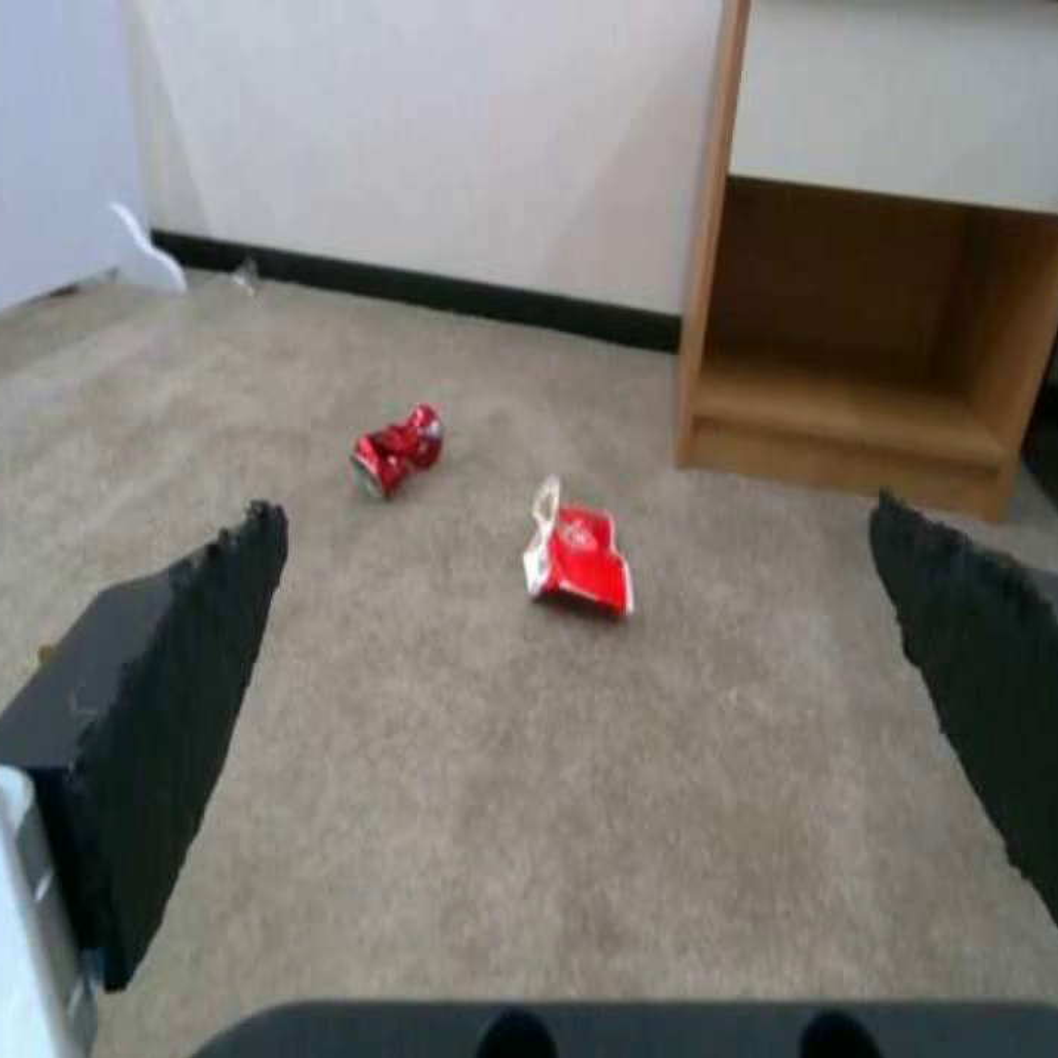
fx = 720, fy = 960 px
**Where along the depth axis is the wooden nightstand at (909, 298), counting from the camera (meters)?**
Looking through the camera, the wooden nightstand at (909, 298) is about 1.089 m away.

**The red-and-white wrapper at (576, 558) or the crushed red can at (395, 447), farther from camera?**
Between the crushed red can at (395, 447) and the red-and-white wrapper at (576, 558), the one that lies farther from the camera is the crushed red can.

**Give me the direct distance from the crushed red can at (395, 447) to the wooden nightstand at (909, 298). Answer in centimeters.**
A string stretched from the crushed red can at (395, 447) to the wooden nightstand at (909, 298) would measure 80.2 cm.

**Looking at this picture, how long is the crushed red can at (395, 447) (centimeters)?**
Physically, the crushed red can at (395, 447) is about 11.6 cm in length.

